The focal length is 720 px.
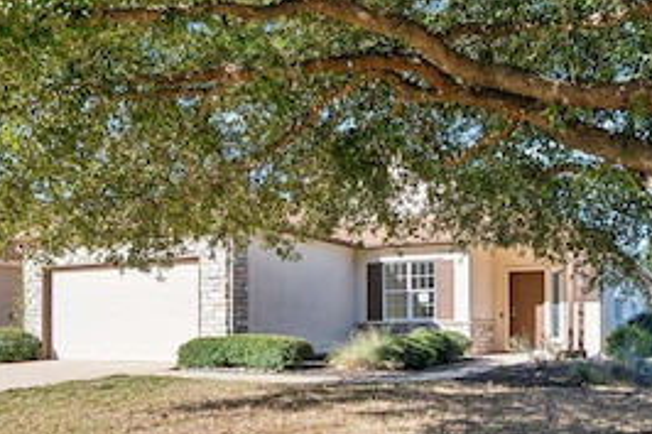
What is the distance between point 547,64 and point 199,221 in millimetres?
4723

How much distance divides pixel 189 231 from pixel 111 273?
9024 mm

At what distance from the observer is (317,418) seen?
28.7 ft

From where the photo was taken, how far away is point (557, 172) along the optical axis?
784 centimetres

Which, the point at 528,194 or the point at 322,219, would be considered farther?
the point at 322,219

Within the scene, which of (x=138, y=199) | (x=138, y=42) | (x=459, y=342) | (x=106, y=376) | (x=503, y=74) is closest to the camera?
(x=503, y=74)

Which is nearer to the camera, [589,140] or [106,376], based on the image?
[589,140]

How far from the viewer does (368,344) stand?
14.6 meters

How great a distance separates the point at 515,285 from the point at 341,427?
13475mm

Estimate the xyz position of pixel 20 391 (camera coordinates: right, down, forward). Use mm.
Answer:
(-4510, 2720, 11770)

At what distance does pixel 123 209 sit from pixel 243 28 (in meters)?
3.35

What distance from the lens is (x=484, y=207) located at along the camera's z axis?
33.3 ft

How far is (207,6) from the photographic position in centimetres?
550

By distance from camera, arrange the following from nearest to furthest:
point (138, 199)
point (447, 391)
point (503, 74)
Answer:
point (503, 74) < point (138, 199) < point (447, 391)

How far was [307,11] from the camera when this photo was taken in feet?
19.0

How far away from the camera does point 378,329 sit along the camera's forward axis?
1859cm

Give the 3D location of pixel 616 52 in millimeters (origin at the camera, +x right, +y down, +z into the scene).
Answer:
(3225, -1810, 7807)

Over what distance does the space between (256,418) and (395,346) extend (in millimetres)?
5827

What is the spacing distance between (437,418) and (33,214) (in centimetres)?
502

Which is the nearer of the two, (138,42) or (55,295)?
(138,42)

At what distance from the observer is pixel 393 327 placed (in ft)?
60.8

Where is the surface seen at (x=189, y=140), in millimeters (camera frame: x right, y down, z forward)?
(-1243, -689, 7559)

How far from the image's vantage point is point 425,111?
8.55 metres
